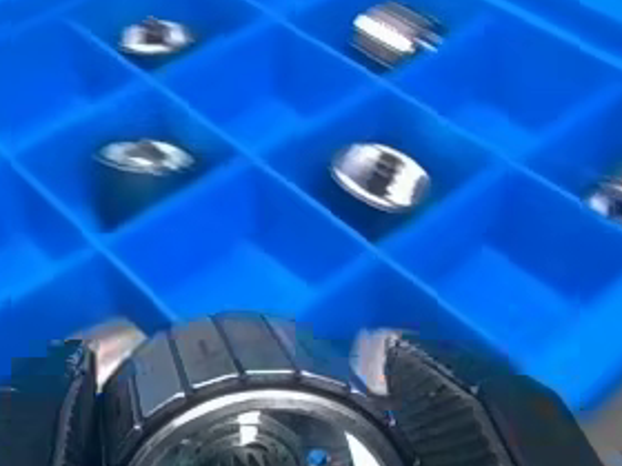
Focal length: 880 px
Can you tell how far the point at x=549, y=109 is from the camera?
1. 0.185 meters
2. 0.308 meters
2
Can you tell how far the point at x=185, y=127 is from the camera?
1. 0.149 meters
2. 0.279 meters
2
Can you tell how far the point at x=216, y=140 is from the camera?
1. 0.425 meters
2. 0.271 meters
2
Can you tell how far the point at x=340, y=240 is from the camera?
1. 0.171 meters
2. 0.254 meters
2
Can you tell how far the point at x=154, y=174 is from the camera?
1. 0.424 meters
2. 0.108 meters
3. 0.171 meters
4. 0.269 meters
4
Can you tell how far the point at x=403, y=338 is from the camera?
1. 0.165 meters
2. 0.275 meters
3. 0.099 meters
3
